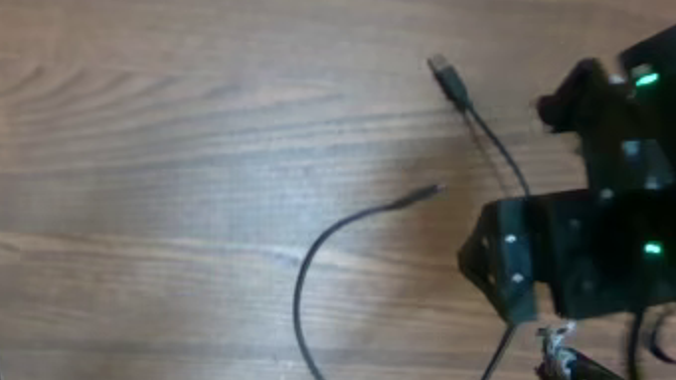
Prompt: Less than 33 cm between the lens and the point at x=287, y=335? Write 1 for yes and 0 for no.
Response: 0

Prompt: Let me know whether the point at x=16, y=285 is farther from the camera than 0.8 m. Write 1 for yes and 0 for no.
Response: 0

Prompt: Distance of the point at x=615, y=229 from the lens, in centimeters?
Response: 34.0 cm

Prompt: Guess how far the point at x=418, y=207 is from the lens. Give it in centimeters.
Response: 51.1 cm

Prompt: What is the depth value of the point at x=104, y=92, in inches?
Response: 18.1 in

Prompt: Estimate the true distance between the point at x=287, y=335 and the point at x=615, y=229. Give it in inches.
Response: 9.4 in

